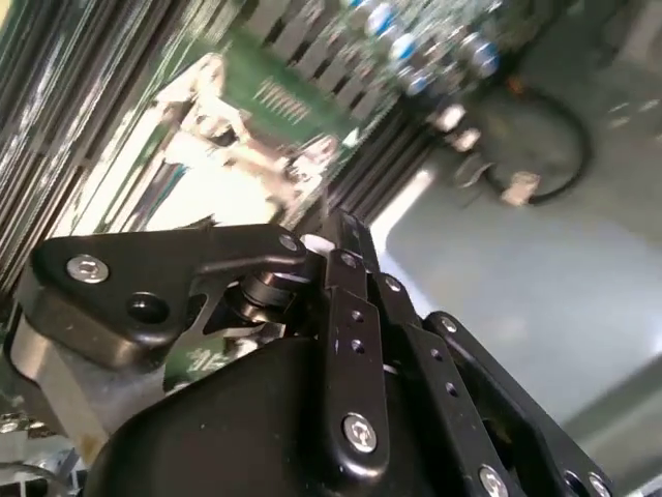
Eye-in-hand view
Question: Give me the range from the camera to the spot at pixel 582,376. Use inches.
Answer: 6.0 inches

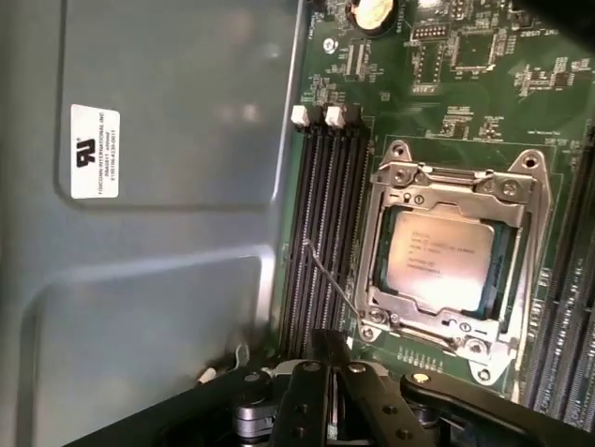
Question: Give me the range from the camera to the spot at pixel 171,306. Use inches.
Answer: 6.6 inches

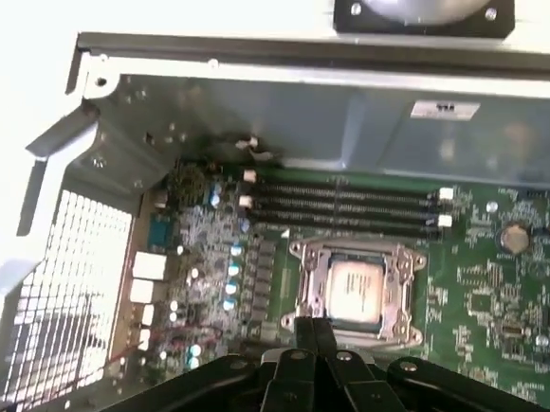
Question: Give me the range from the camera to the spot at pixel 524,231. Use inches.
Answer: 10.5 inches

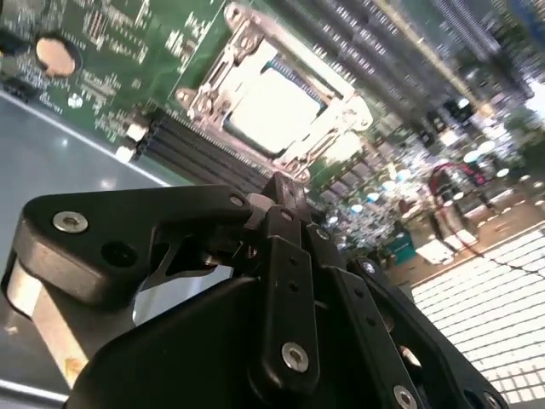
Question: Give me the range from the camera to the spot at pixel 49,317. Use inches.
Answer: 2.6 inches

